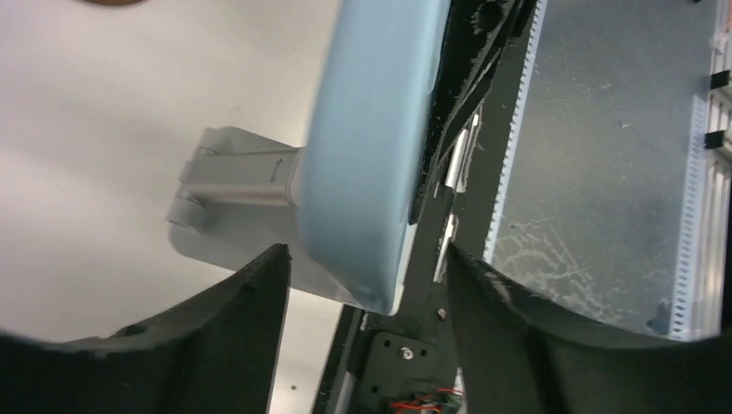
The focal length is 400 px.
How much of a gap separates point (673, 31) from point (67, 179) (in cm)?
82.4

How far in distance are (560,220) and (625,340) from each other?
0.456m

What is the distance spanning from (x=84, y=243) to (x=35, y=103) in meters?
0.101

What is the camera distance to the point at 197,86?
0.321m

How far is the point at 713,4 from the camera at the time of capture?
2.273 feet

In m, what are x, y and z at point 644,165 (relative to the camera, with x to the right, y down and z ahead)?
(0.397, -0.059, 0.560)

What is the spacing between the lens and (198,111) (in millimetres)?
320

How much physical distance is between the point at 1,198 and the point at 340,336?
0.859 feet

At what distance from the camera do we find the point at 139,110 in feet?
0.991

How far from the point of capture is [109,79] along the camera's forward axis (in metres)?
0.295

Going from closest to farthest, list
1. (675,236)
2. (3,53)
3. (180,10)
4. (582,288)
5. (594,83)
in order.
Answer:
(3,53) < (180,10) < (582,288) < (594,83) < (675,236)

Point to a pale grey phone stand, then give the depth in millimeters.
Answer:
[236, 177], 149 millimeters

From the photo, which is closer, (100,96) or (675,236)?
(100,96)

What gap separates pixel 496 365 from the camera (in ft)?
0.298

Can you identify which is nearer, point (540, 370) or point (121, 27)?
point (540, 370)

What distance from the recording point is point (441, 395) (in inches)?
15.04

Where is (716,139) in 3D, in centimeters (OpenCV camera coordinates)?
(56.4, -10.9, 63.0)

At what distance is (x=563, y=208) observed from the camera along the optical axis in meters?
0.480
